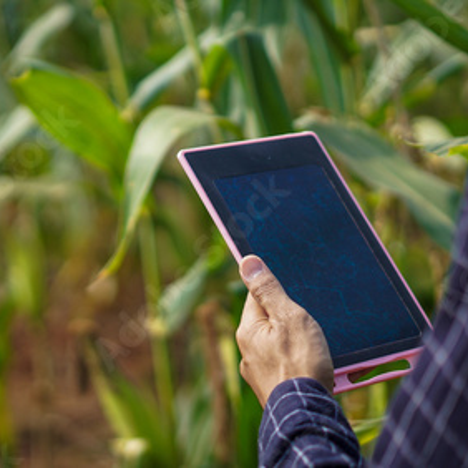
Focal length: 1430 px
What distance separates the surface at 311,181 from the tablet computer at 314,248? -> 65 mm
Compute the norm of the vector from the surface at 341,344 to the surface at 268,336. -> 66 mm
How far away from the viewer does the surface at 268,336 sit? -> 1085 mm
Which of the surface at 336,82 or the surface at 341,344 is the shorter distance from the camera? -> the surface at 341,344
